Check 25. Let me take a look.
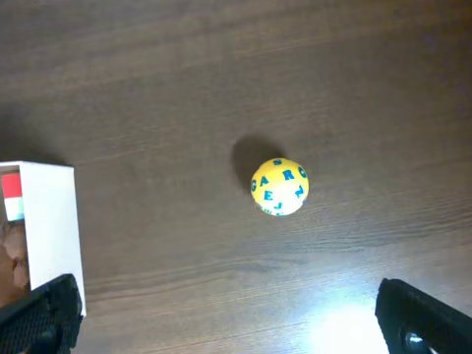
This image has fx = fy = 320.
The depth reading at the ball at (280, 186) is 34.4 cm.
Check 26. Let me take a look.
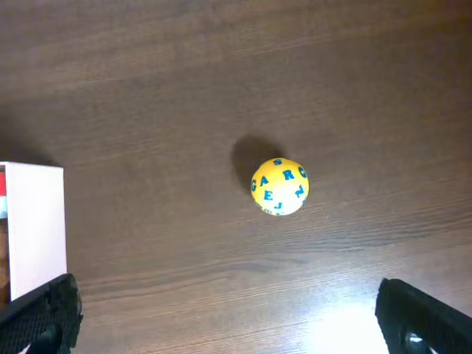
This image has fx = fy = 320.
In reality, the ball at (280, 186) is 6.4 cm wide.
